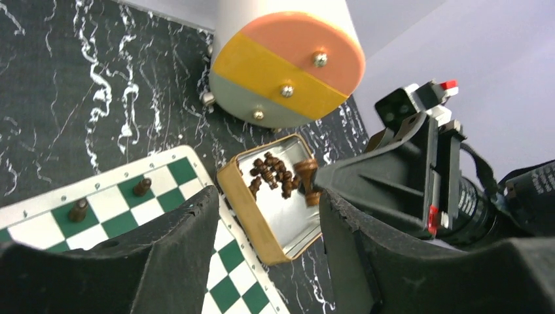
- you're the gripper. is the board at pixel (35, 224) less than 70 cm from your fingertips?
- yep
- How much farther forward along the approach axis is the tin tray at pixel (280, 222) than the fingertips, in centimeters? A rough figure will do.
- 16 cm
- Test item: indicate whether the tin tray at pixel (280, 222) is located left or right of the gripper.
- right
